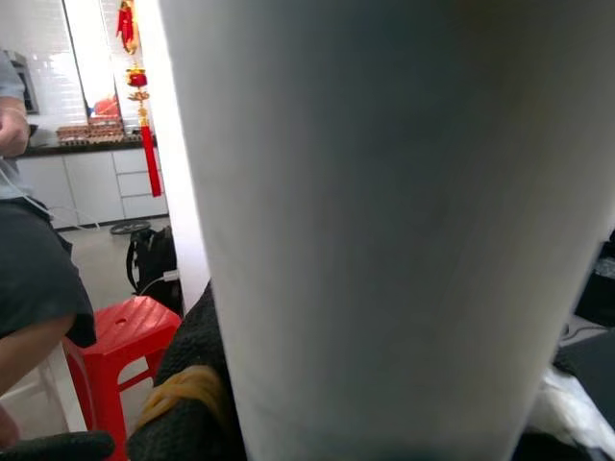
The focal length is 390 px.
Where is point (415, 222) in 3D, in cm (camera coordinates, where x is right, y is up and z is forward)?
(1.5, 0.0, 5.4)

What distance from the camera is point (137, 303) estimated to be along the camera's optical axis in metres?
1.083

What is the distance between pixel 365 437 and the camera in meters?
0.065

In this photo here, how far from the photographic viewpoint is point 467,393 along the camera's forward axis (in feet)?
0.206

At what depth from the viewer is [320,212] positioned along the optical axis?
5.5 centimetres

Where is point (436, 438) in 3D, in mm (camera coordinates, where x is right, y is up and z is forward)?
(22, -37, 66)

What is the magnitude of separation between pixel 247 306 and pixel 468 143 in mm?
41

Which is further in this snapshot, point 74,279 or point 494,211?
point 74,279

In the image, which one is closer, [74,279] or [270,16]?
[270,16]

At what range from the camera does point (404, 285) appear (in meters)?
0.056

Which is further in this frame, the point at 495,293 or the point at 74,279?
the point at 74,279

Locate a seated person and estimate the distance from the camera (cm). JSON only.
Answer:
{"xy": [29, 279], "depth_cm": 64.8}

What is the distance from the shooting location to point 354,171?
5.3 centimetres

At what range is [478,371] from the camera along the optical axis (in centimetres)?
6.1

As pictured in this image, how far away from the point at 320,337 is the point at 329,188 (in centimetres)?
2.3

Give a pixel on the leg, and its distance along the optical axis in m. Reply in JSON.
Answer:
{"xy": [384, 221], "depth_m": 0.054}

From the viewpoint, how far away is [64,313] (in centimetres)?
66.6

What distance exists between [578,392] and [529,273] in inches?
1.25

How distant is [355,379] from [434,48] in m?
0.049
